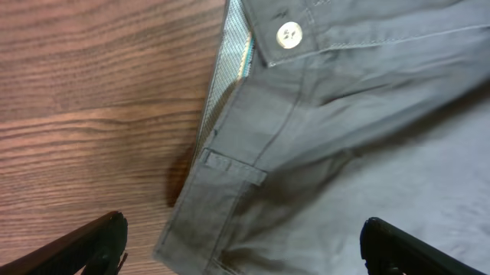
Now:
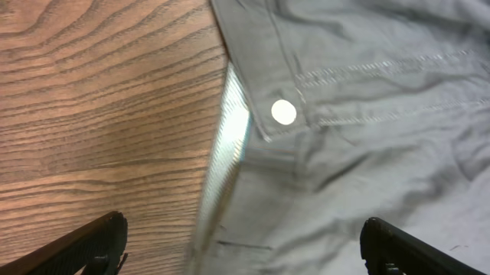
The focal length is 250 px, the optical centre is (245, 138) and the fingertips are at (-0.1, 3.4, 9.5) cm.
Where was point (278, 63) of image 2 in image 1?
out of view
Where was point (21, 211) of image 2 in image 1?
[37, 148]
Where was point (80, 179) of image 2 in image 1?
[93, 117]
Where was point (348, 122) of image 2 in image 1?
[362, 45]
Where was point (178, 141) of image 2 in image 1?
[191, 80]
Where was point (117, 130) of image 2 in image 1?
[128, 67]
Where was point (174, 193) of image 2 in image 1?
[187, 135]
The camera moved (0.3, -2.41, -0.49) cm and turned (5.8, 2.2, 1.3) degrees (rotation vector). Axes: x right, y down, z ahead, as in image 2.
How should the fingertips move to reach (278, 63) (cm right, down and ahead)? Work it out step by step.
In image 1: out of view, so can't triangulate
Depth ≈ 17.8 cm
Right of the camera = (x - centre x) * depth / focal length = (278 - 245) * 17.8 / 250 = 2.3 cm
Down from the camera = (y - centre y) * depth / focal length = (63 - 138) * 17.8 / 250 = -5.3 cm
Offset = (right, down, depth) - fingertips = (2.3, -5.3, 17.8) - (-0.1, 3.4, 9.5) = (2.4, -8.7, 8.3) cm
Between the fingers? no
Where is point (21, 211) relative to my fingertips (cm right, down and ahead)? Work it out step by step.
In image 1: (37, 148)
Lens distortion: small
Corrected for the turn = (37, 148) rotated by (-5.8, -2.2, -1.3) degrees = (18, 179)
Disparity in y = 179 - 211 = -32 px
Pixels from centre = 179 - 138 = 41 px
Depth = (focal length * move down - pixels from centre * move ahead) / disparity = (250 * (-2.41) - 41 * (-0.49)) / (-32) = (-602.5 - (-20.09)) / (-32) = -582.41 / (-32) = 18.2 cm
Right of the camera ≈ -16.6 cm
Down from the camera ≈ 5.4 cm
Offset = (right, down, depth) - fingertips = (-16.6, 5.4, 18.2) - (-0.1, 3.4, 9.5) = (-16.5, 2.0, 8.7) cm
Between the fingers? no
